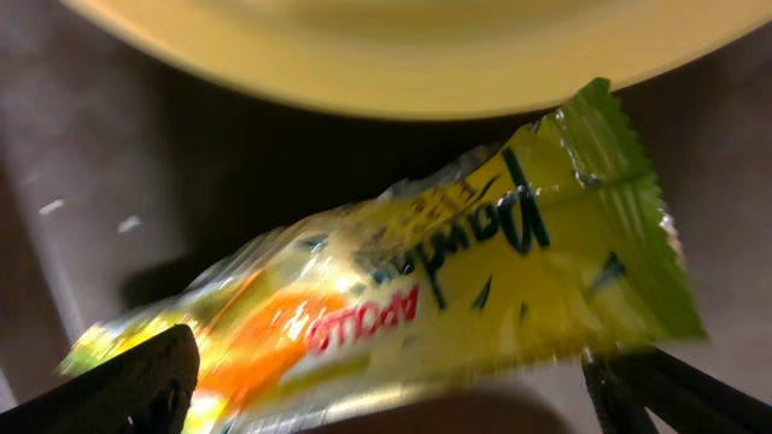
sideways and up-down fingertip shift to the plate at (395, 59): right by 0.3 cm, up by 6.7 cm
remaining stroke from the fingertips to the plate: 0.9 cm
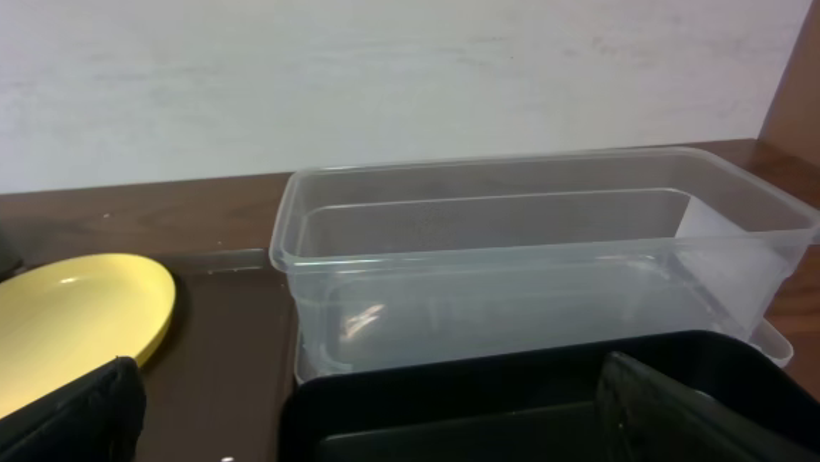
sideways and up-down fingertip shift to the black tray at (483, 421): right by 7.1 cm, down by 14.4 cm
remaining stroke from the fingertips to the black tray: 12.8 cm
